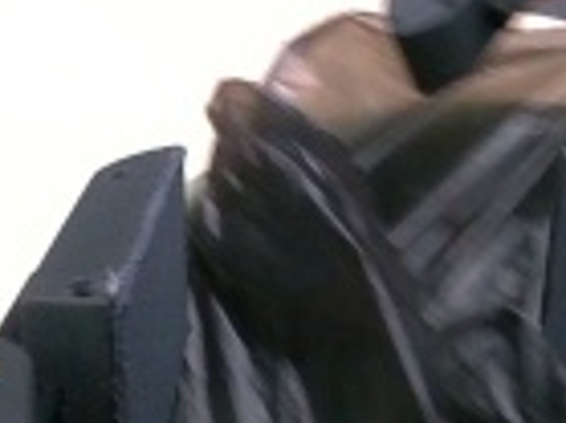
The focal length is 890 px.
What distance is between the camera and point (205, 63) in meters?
0.520

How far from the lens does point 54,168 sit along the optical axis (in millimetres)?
468

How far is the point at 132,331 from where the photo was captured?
0.076 meters

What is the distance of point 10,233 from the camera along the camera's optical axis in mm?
441

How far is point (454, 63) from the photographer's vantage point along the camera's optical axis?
188 mm

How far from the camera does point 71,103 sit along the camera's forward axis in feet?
1.641

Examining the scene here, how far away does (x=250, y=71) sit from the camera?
51.5 cm

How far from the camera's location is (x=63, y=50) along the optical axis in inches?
20.84

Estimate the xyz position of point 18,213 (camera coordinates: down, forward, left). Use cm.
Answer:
(0.1, 44.9, 13.4)

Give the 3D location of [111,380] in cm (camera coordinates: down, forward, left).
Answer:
(1.4, 7.4, 1.4)

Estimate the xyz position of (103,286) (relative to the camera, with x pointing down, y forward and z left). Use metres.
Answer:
(0.006, 0.074, 0.015)

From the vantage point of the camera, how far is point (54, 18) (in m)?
0.548
